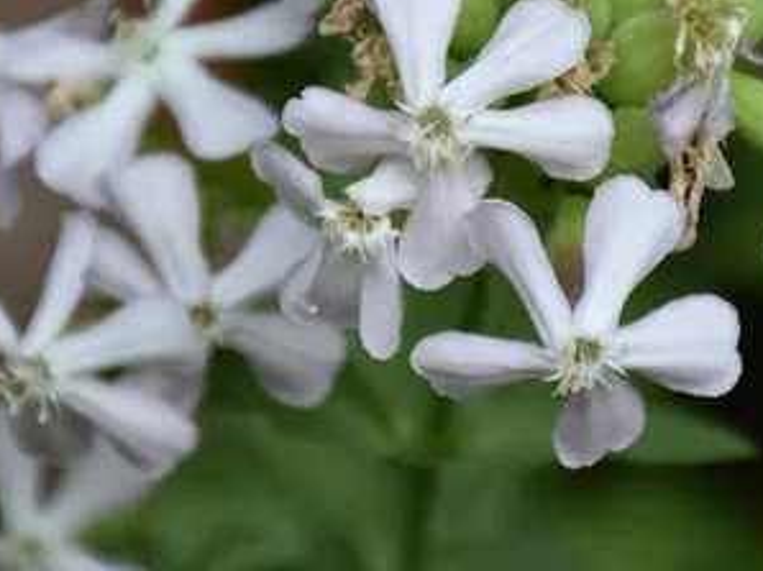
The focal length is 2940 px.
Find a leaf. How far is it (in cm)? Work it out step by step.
Position in the image: (536, 421)
Endpoints: (457, 421), (756, 449)
Size in the image = √((756 − 457)² + (449 − 421)²) = 300 px
Actual size ≈ 2.8 cm
Depth = focal length × actual size ÷ size in the image = 2940 × 2.8 ÷ 300 = 27.4 cm
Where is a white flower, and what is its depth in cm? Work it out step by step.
Position in the image: (459, 111)
Endpoints: (329, 170), (587, 19)
Size in the image = √((587 − 329)² + (170 − 19)²) = 299 px
Actual size ≈ 2.4 cm
Depth = focal length × actual size ÷ size in the image = 2940 × 2.4 ÷ 299 = 23.6 cm
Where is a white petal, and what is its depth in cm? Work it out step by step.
Position in the image: (623, 247)
Endpoints: (587, 334), (649, 188)
Size in the image = √((649 − 587)² + (334 − 188)²) = 159 px
Actual size ≈ 1.3 cm
Depth = focal length × actual size ÷ size in the image = 2940 × 1.3 ÷ 159 = 24.0 cm
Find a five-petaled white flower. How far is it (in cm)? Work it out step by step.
Position in the image: (592, 323)
Endpoints: (413, 349), (736, 316)
Size in the image = √((736 − 413)² + (349 − 316)²) = 325 px
Actual size ≈ 2.6 cm
Depth = focal length × actual size ÷ size in the image = 2940 × 2.6 ÷ 325 = 23.5 cm
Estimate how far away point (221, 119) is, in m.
0.265
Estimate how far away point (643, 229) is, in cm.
23.2
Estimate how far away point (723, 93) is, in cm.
24.3
